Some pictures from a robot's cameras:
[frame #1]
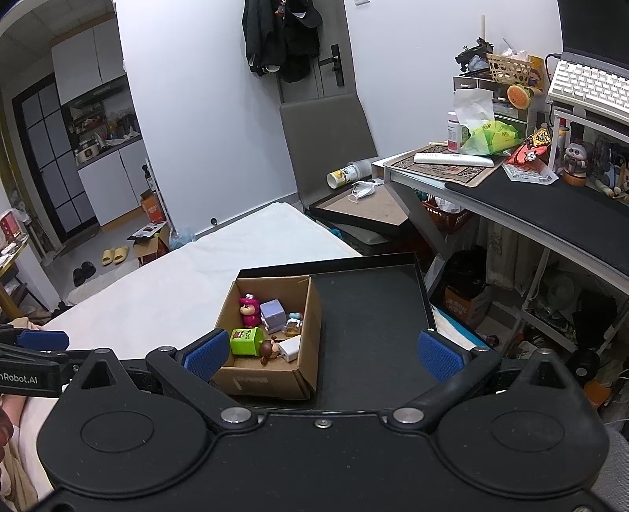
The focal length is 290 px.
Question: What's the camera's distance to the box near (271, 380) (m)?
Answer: I'd estimate 0.390 meters.

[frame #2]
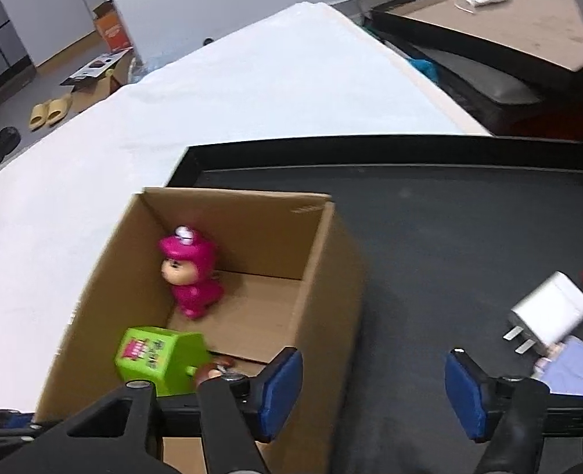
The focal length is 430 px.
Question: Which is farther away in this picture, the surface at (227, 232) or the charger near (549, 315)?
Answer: I'd go with the surface at (227, 232).

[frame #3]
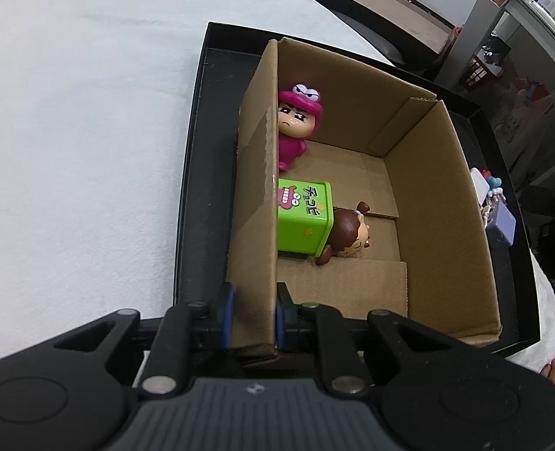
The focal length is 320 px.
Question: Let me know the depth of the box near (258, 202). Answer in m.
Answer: Maybe 0.155 meters.

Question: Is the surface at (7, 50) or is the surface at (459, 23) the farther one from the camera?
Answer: Looks like the surface at (459, 23).

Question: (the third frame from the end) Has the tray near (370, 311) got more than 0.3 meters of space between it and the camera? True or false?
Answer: True.

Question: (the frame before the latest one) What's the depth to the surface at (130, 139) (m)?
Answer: It's 0.564 meters away.

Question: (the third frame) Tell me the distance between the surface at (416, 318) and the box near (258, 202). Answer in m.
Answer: Looks like 0.165 meters.

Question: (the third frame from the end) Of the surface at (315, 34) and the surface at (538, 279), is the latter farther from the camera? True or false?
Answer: False.

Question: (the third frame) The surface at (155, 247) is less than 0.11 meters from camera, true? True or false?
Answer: False.

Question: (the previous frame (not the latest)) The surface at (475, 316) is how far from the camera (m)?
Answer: The surface at (475, 316) sits about 0.278 meters away.

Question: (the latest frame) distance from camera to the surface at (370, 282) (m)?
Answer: About 0.242 meters from the camera.

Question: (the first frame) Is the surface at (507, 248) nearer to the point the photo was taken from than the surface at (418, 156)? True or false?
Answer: False.

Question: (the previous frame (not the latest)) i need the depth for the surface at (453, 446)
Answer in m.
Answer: I'd estimate 0.234 meters.

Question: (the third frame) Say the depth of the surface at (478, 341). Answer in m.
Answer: Looks like 0.160 meters.

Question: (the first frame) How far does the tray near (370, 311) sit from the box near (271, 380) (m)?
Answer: I get 0.250 meters.

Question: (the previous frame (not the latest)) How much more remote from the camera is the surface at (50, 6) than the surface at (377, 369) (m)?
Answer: 1.819 meters behind.

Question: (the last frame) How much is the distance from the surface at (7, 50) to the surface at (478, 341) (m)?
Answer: 0.529 meters or so.

